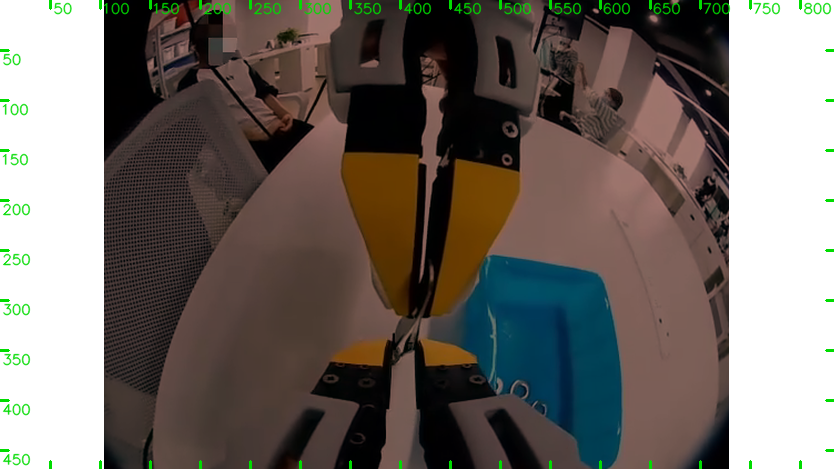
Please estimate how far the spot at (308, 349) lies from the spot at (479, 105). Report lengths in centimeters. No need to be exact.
My estimate is 17 centimeters.
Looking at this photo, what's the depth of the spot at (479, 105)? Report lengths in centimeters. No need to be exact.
Its depth is about 6 centimeters.
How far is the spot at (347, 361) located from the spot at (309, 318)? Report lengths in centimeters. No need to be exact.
Close to 9 centimeters.
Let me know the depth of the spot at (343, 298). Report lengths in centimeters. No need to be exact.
The spot at (343, 298) sits about 17 centimeters away.
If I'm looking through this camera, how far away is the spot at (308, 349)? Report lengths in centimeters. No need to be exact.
I'd say 14 centimeters.
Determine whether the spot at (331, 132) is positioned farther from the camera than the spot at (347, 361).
yes
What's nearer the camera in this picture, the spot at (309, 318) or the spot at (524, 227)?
The spot at (309, 318) is the nearer one.
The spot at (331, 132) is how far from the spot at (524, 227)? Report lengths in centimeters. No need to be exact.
They're about 32 centimeters apart.
